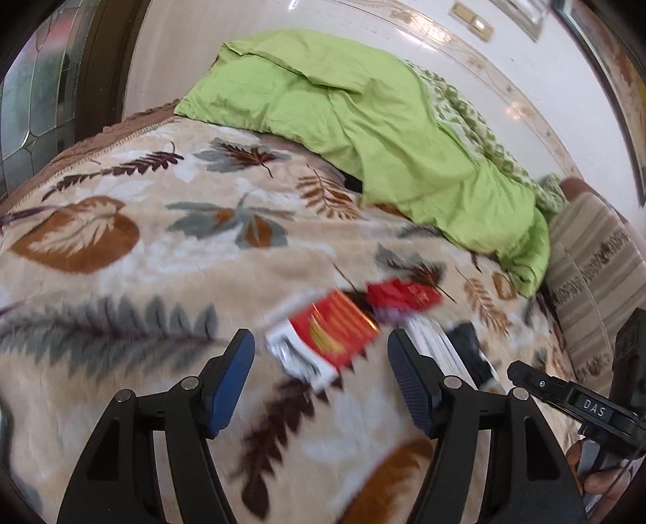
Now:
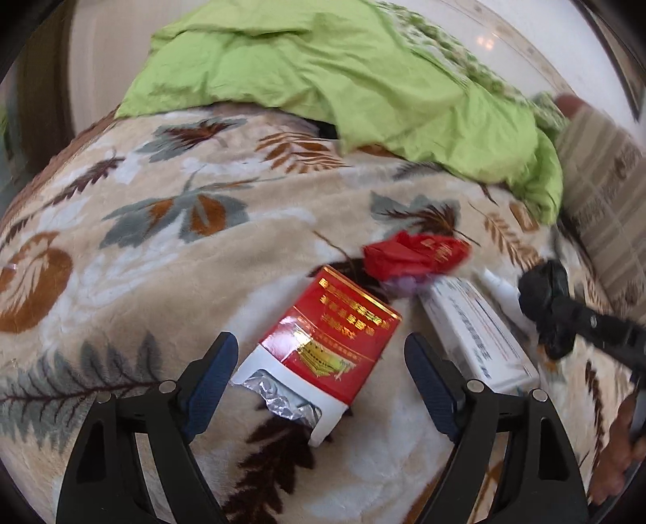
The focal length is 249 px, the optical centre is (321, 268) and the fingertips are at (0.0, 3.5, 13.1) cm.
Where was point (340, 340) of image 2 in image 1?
[339, 335]
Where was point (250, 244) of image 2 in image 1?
[292, 263]
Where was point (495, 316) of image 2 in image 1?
[454, 352]
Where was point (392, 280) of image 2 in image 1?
[383, 308]
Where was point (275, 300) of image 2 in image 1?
[303, 303]
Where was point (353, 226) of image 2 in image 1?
[361, 267]
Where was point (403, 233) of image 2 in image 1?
[397, 279]
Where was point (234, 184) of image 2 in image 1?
[278, 213]
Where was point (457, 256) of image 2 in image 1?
[432, 303]
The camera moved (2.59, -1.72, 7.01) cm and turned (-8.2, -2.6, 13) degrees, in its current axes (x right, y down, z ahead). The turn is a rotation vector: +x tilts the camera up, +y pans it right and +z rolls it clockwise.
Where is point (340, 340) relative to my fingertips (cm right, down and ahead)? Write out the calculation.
In image 1: (339, 335)
Lens distortion: small
Without the rotation = (339, 335) rotated by (8.2, 2.6, -13) degrees = (360, 292)
Shift in y = 292 − 340 = -48 px
Pixels from centre = 292 − 268 = 24 px
Depth = (focal length × move down − pixels from centre × move ahead) / shift = (249 × (-1.72) − 24 × 7.01) / (-48) = (-428.28 − 168.24) / (-48) = -596.52 / (-48) = 12.4 cm
Right of the camera = (x − centre x) × depth / focal length = (340 − 321) × 12.4 / 249 = 0.9 cm
Down from the camera = (y − centre y) × depth / focal length = (340 − 268) × 12.4 / 249 = 3.6 cm
From the fingertips = (right, down, depth) − fingertips = (0.9, 3.6, 12.4) − (0.0, 3.5, 13.1) = (0.9, 0.1, -0.7) cm
Between the fingers? yes
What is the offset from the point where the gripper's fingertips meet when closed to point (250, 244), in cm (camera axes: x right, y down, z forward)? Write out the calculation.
In image 1: (292, 263)
Lens distortion: small
Without the rotation = (292, 263) rotated by (8.2, 2.6, -13) degrees = (299, 233)
Shift in x = 299 − 250 = 49 px
Pixels from centre = 299 − 321 = -22 px
Depth = (focal length × move right − pixels from centre × move ahead) / shift = (249 × 2.59 − (-22) × 7.01) / 49 = (644.91 − (-154.22)) / 49 = 799.13 / 49 = 16.3 cm
Right of the camera ≈ -4.9 cm
Down from the camera ≈ -1.6 cm
From the fingertips = (right, down, depth) − fingertips = (-4.9, -1.6, 16.3) − (0.0, 3.5, 13.1) = (-4.9, -5.1, 3.2) cm
Between the fingers? no
